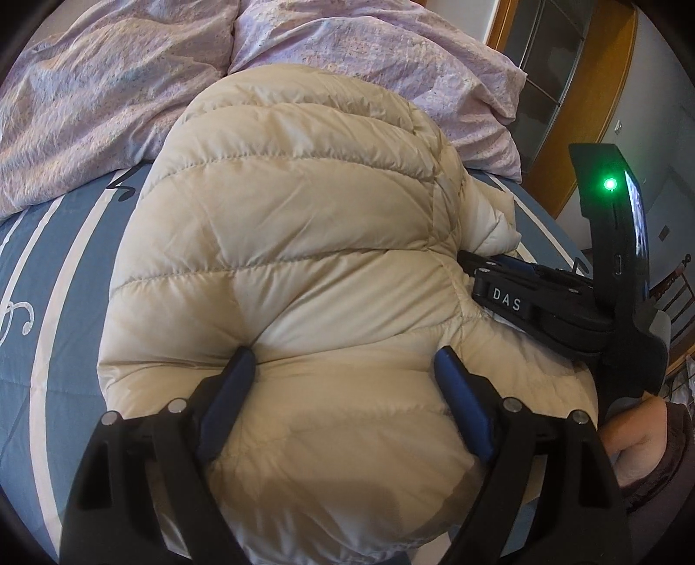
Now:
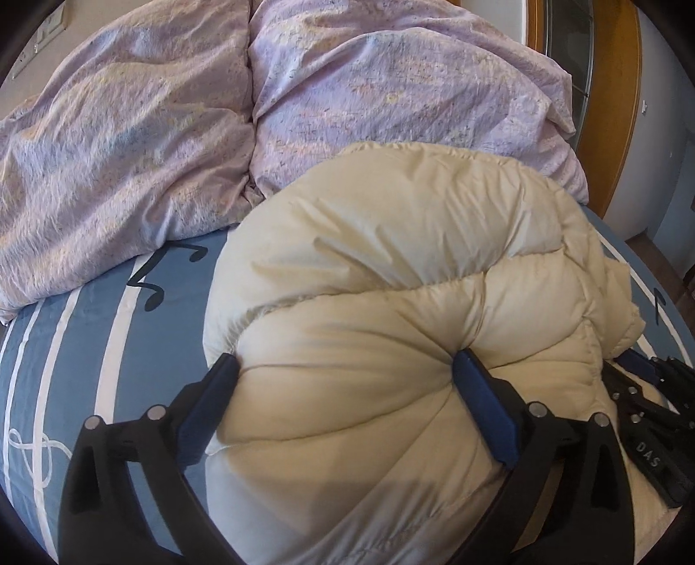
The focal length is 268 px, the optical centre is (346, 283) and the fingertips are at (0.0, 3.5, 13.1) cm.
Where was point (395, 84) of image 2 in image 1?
[336, 56]
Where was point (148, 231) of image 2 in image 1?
[131, 149]
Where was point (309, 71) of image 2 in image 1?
[274, 42]
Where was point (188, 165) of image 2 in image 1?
[172, 101]
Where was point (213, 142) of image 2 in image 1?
[194, 86]
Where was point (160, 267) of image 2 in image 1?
[135, 176]
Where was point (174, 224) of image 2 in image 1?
[153, 145]
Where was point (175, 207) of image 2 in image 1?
[156, 131]
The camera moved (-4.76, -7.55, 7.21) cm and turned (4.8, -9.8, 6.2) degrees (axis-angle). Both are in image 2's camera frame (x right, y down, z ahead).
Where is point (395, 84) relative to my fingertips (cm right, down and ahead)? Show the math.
Same point in image 1: (336, 56)
Lens distortion: too large to triangulate
Depth by eye ~ 21.5 cm
Right of the camera ~ 5.0 cm
Down from the camera ~ -20.4 cm
Offset = (right, down, depth) - fingertips = (5.0, -20.4, 21.5) - (0.0, 3.5, 13.1) = (5.0, -23.9, 8.4) cm
Would closing now pinch that exact spot? no
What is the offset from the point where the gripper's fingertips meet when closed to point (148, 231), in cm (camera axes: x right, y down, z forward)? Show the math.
Same point in image 1: (131, 149)
Lens distortion: too large to triangulate
Depth by eye ~ 23.8 cm
Right of the camera ~ -22.4 cm
Down from the camera ~ -5.9 cm
Offset = (right, down, depth) - fingertips = (-22.4, -5.9, 23.8) - (0.0, 3.5, 13.1) = (-22.4, -9.4, 10.7) cm
Would closing now pinch that exact spot? no
